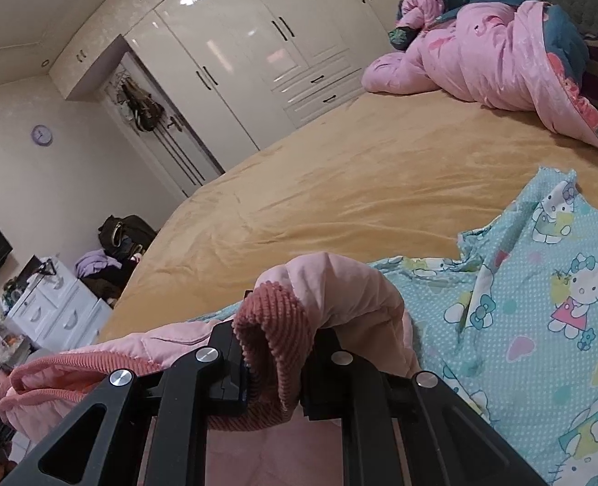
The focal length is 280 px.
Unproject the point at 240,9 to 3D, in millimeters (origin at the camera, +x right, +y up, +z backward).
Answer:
(-450, 1990, -1747)

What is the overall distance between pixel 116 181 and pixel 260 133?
64.32 inches

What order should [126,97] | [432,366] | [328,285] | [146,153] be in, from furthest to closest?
[146,153]
[126,97]
[432,366]
[328,285]

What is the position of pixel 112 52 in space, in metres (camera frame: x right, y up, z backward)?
(-1.862, 1.952, -1.893)

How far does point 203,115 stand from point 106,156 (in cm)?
125.8

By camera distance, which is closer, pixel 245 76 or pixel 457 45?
pixel 457 45

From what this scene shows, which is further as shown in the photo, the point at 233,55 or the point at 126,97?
the point at 126,97

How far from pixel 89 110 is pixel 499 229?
3.697 m

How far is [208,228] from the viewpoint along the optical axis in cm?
106.0

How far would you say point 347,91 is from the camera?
7.314 ft

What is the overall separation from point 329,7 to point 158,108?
1.975 meters

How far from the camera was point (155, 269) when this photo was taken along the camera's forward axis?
1.021 meters

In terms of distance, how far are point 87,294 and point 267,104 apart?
2.110 m

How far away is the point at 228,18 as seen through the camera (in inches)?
70.33

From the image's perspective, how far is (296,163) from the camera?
42.50 inches

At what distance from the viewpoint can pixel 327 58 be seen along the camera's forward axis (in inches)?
80.82

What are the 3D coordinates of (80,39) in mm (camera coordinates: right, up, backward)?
(-2195, 2097, -1614)

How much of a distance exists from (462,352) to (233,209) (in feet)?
3.176

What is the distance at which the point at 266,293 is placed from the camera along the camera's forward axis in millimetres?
86

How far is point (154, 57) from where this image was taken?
1.909 meters

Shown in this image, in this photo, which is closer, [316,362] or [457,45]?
[316,362]

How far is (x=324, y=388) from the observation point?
75 mm

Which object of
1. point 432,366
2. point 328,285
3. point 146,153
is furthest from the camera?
point 146,153
